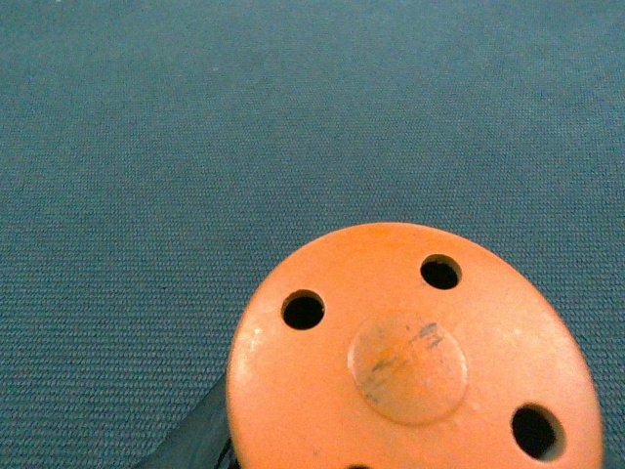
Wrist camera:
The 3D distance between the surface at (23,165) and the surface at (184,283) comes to 0.120 meters.
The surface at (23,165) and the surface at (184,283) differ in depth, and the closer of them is the surface at (184,283).
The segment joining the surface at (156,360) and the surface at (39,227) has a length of 0.090 meters.
